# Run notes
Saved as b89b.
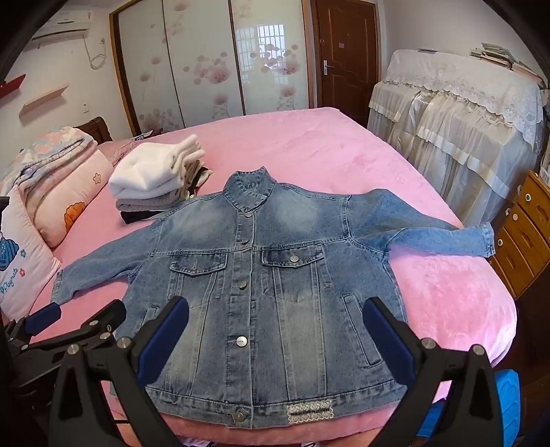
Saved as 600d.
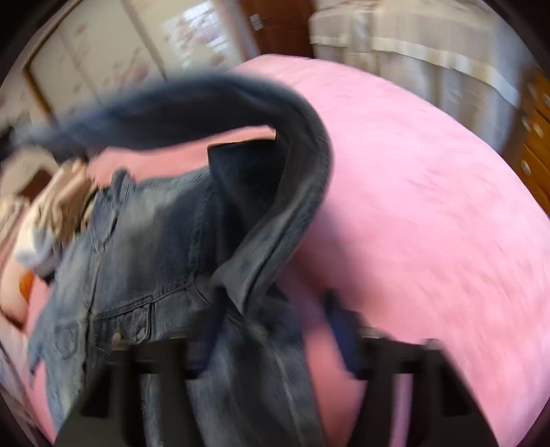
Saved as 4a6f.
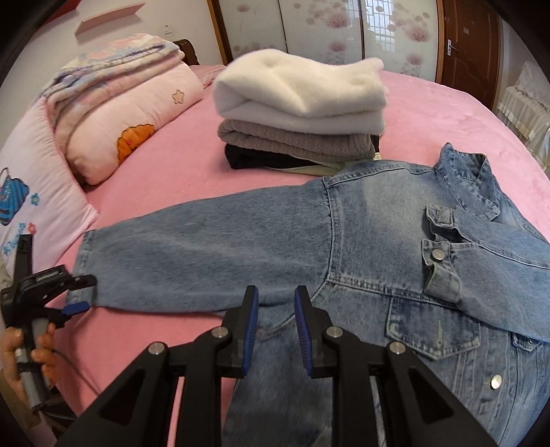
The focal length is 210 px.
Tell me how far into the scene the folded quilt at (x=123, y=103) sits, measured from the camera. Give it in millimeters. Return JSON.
{"result_mm": 450}
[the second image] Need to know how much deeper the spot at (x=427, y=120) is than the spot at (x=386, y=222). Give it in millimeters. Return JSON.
{"result_mm": 57}
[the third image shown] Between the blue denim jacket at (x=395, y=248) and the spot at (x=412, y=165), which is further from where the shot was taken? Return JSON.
{"result": "spot at (x=412, y=165)"}
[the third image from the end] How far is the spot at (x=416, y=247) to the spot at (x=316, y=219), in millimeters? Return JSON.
{"result_mm": 258}
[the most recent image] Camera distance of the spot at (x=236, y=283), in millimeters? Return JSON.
{"result_mm": 220}
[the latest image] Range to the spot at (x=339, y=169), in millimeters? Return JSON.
{"result_mm": 329}
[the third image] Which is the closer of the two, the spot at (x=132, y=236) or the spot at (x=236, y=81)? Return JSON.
{"result": "spot at (x=236, y=81)"}
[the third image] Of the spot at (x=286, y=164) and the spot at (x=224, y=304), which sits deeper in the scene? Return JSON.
{"result": "spot at (x=286, y=164)"}
